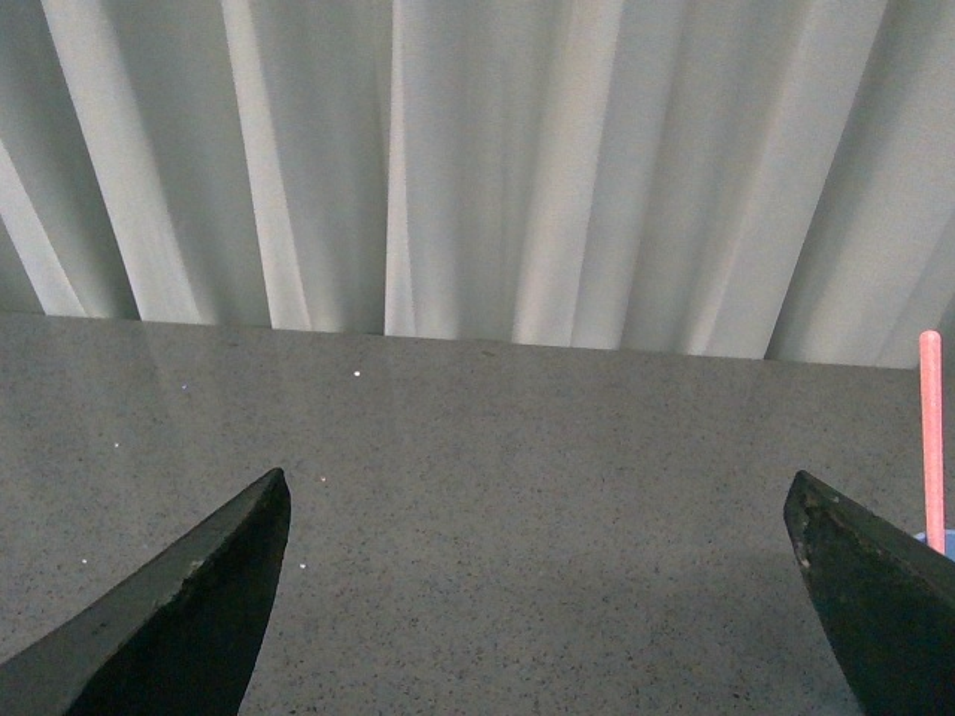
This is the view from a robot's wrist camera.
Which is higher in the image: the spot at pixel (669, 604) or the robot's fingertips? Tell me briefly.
In the image, the robot's fingertips appear higher than the spot at pixel (669, 604).
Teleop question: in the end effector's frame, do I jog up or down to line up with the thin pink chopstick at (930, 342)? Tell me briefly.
It's down in the gripper's frame.
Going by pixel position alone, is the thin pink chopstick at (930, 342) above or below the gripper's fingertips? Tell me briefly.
In the image, the thin pink chopstick at (930, 342) is above the gripper's fingertips.
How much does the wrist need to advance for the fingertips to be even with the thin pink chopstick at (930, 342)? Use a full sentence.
For the fingertips to be even with the thin pink chopstick at (930, 342), the arm must advance 18.0 centimetres.
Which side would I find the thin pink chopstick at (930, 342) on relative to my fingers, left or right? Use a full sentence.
The thin pink chopstick at (930, 342) lies to the gripper's right.
